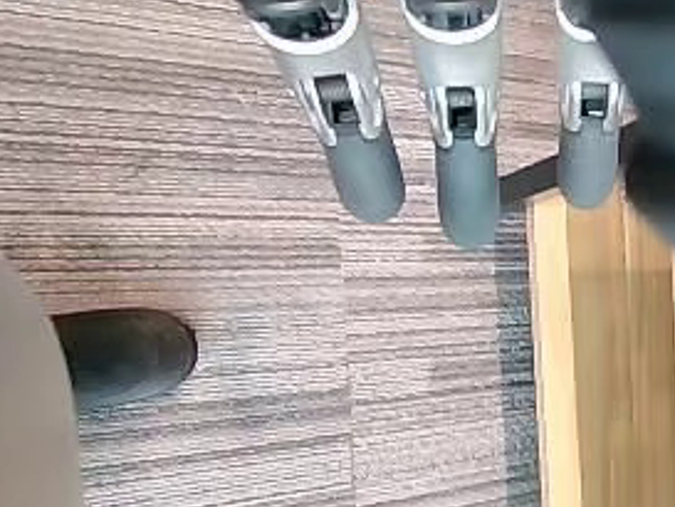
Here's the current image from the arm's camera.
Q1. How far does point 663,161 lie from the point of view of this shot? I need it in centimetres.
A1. 5.6 cm.

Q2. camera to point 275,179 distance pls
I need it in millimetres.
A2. 604 mm.

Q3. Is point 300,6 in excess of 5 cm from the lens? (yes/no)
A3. Yes.

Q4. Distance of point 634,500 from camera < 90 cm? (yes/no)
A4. Yes.

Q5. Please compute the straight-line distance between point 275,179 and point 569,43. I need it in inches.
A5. 19.2 in.

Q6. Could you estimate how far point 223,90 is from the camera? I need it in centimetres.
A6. 59.7 cm.

